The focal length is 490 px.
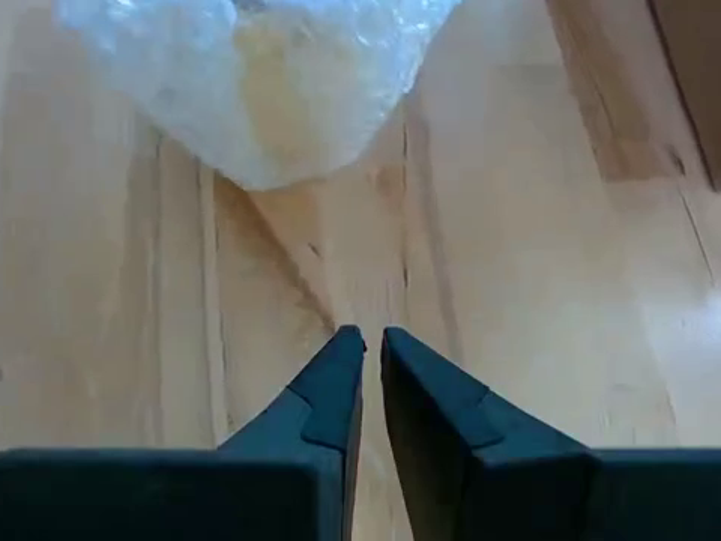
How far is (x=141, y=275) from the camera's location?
0.180 metres

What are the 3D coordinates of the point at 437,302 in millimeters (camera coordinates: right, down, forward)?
(31, 13, 197)

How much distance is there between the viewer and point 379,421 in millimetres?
180

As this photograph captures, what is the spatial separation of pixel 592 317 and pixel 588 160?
7.4 cm

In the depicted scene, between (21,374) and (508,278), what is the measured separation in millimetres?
187

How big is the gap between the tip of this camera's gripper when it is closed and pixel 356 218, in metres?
0.099

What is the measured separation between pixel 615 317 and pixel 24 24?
278 mm

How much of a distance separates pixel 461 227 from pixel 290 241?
2.84 inches

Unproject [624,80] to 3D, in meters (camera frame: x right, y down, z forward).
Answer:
(0.129, -0.093, 0.242)

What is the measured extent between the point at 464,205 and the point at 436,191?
0.044ft

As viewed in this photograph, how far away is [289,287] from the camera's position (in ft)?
0.617

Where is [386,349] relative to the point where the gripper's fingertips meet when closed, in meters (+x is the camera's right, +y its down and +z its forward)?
(-0.001, -0.003, -0.013)

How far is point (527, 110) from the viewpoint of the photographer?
22.8cm

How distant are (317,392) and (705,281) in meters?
0.217

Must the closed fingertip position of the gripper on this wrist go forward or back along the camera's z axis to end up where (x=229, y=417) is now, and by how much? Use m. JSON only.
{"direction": "forward", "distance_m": 0.063}

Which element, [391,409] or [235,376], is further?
[235,376]

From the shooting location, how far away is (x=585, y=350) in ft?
0.662

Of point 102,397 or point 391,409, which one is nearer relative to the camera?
point 391,409

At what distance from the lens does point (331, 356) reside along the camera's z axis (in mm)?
87

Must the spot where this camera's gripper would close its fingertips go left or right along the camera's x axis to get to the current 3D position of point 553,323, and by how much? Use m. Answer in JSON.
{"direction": "right", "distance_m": 0.073}

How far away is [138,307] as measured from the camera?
0.177m

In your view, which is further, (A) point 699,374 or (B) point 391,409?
(A) point 699,374

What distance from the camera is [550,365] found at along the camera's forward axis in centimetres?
19.8

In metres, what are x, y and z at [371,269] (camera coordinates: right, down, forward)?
(0.004, 0.000, 0.196)

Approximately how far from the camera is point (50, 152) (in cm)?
18.6
